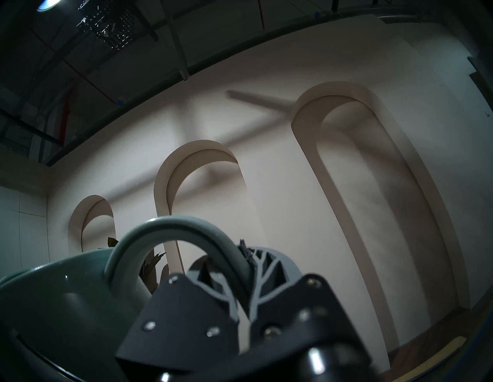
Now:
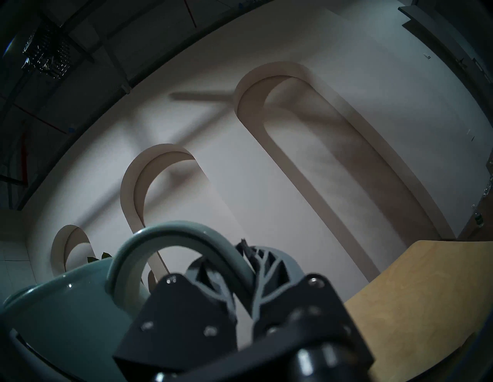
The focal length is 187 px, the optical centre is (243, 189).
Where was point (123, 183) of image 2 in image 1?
[160, 169]
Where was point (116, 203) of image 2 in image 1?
[148, 187]
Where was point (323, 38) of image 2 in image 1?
[397, 69]
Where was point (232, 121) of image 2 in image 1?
[286, 134]
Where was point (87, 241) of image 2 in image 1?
[111, 215]
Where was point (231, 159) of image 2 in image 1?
[275, 173]
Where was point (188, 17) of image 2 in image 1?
[257, 15]
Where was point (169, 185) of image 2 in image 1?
[205, 182]
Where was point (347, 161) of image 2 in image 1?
[395, 206]
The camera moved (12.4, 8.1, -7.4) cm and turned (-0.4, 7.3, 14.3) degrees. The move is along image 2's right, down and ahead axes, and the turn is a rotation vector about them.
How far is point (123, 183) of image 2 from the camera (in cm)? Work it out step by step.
Match in image 1: (160, 169)
Lens distortion: too large to triangulate
Depth: about 166.6 cm
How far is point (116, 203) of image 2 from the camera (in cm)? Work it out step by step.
Match in image 1: (148, 187)
Lens distortion: too large to triangulate
Depth: about 161.2 cm
